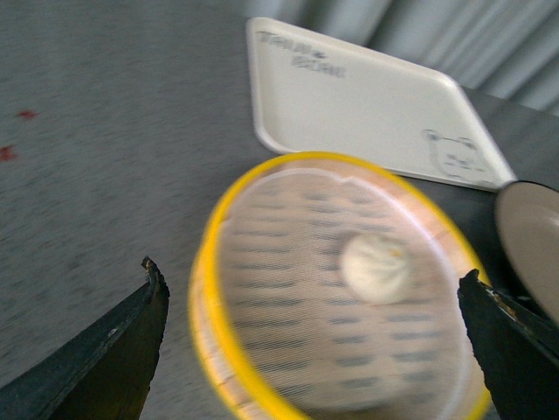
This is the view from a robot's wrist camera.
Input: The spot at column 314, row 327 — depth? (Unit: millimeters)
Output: 245 mm
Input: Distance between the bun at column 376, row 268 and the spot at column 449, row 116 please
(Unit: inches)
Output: 17.5 in
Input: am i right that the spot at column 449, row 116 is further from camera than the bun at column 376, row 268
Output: yes
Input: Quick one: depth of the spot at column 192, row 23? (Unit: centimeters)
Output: 48.9 cm
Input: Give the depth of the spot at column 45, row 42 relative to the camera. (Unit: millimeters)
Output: 366 mm
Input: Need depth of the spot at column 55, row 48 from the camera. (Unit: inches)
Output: 14.4 in
